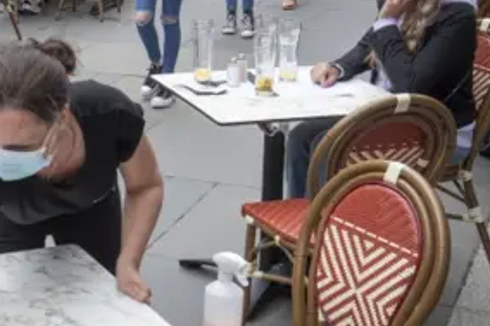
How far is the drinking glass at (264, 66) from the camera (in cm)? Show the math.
Endpoints: (265, 31), (265, 94)
Real size ≈ 26.4 cm
Apparent size = 94 - 31 = 63 px
Focal length ≈ 1140 px
Depth = focal length · real size / apparent size = 1140 · 26.4 / 63 = 477.7 cm
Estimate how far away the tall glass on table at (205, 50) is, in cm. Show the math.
Endpoints: (204, 18), (203, 82)
Real size ≈ 28.7 cm
Apparent size = √((204 - 203)² + (82 - 18)²) = 64 px
Depth = focal length · real size / apparent size = 1140 · 28.7 / 64 = 511.2 cm
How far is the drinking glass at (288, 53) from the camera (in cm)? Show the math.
Endpoints: (290, 19), (286, 81)
Real size ≈ 26.1 cm
Apparent size = √((290 - 286)² + (81 - 19)²) = 62 px
Depth = focal length · real size / apparent size = 1140 · 26.1 / 62 = 479.9 cm
